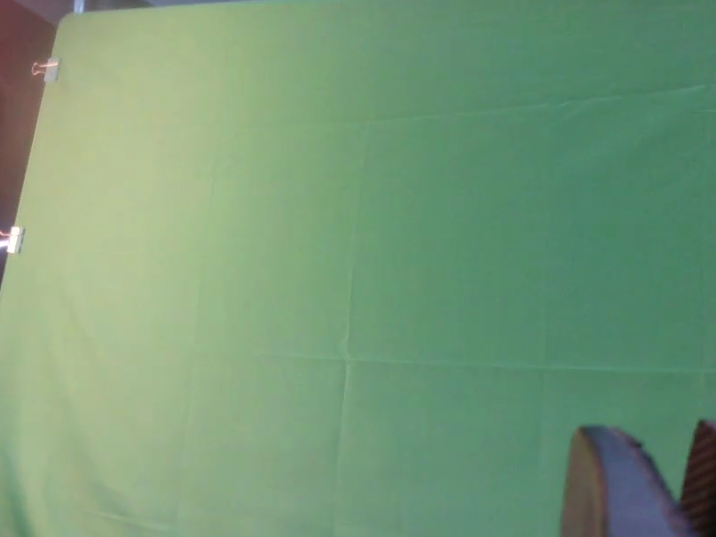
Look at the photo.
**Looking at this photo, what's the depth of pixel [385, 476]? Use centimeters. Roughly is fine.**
Close to 75 cm.

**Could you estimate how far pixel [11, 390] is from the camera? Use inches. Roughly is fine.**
Pixel [11, 390] sits about 38 in away.

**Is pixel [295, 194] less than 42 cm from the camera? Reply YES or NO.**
NO

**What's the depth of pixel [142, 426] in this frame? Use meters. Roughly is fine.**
Pixel [142, 426] sits about 0.87 m away.

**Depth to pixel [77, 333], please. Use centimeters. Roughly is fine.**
93 cm from the camera.

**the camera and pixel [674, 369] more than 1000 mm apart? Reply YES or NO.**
NO

